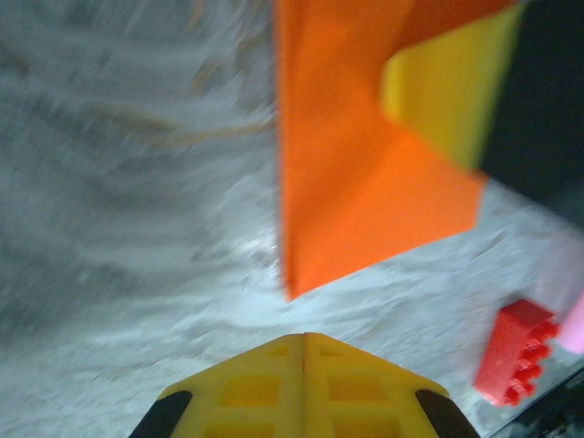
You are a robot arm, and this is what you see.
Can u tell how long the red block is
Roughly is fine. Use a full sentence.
The estimate for the length of the red block is 7 centimetres.
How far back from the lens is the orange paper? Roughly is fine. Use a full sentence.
In camera coordinates, the orange paper has a depth of 12 centimetres.
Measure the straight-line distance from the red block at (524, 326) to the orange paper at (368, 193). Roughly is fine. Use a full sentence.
The vector from the red block at (524, 326) to the orange paper at (368, 193) has a length of 15 centimetres.
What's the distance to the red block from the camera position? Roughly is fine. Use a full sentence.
The red block sits 20 centimetres from the camera.
